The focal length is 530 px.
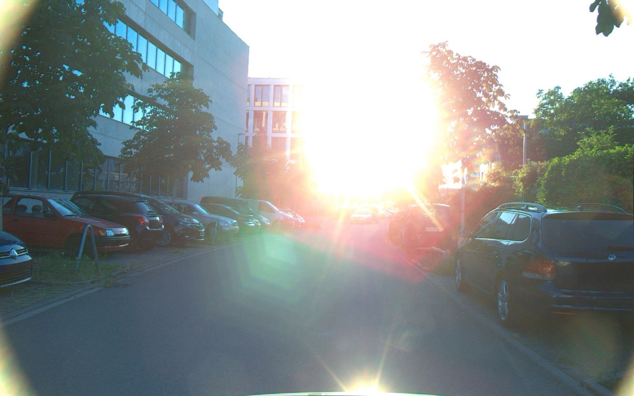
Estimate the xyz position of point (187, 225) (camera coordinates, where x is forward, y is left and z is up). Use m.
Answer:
(17.10, 4.32, -0.94)

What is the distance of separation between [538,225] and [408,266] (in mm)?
7119

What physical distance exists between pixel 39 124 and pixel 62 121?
1.50m

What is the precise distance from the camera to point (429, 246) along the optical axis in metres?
16.1

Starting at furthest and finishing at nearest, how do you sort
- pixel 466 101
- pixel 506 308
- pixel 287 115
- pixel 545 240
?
pixel 287 115
pixel 466 101
pixel 506 308
pixel 545 240

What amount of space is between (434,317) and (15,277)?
243 inches

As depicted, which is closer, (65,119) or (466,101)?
(65,119)

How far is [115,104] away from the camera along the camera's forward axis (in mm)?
11001

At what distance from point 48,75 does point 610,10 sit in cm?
951

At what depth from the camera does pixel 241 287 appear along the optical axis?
31.1 feet

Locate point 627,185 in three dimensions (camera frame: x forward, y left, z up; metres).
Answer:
(11.46, -6.55, 0.19)

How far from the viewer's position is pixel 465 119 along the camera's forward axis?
12.2m

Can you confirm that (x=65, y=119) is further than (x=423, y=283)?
No

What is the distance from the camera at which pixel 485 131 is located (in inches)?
467

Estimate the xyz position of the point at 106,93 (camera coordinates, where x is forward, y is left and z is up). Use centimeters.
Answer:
(1112, 451, 201)

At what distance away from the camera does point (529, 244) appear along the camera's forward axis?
620 cm

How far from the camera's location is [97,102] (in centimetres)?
1055

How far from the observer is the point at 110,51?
10576 mm

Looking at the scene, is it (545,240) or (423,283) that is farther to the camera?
(423,283)

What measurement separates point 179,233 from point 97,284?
7.58 meters

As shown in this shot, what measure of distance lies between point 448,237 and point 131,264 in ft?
30.1

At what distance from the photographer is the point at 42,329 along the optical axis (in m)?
6.27

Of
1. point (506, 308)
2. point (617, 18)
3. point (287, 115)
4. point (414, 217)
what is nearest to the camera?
point (617, 18)
